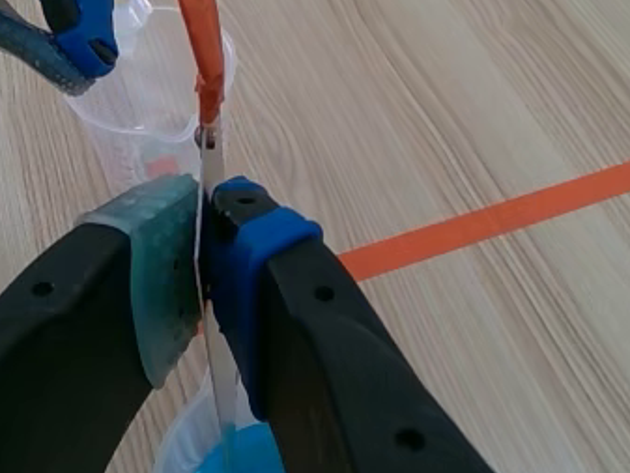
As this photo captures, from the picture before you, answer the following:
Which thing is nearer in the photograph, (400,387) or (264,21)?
(400,387)

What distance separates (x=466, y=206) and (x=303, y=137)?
0.112 metres

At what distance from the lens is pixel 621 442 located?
378 millimetres

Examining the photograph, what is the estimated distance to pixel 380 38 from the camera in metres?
0.523

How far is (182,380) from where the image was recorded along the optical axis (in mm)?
389

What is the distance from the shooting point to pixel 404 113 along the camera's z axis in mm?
487

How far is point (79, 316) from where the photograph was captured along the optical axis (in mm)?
87

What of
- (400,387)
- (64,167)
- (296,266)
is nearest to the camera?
(400,387)

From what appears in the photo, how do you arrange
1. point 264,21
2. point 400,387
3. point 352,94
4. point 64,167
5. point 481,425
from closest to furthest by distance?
point 400,387, point 481,425, point 64,167, point 352,94, point 264,21

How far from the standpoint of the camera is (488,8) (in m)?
0.540

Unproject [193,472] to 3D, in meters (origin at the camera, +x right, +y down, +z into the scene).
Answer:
(-0.052, 0.100, 0.317)

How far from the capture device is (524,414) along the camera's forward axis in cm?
38.5

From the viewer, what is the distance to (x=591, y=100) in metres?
0.495

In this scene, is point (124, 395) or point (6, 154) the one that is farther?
point (6, 154)

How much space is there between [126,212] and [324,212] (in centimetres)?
34.1

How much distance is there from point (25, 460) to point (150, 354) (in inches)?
1.29

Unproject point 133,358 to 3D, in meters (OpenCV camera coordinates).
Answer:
(-0.026, 0.017, 0.104)

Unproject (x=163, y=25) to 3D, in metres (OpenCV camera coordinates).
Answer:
(-0.111, -0.155, 0.522)

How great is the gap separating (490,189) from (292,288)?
0.382 metres

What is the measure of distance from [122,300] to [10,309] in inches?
0.71

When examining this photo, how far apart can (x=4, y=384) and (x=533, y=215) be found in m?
0.406

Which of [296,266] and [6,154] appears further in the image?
[6,154]

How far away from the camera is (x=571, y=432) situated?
14.97 inches
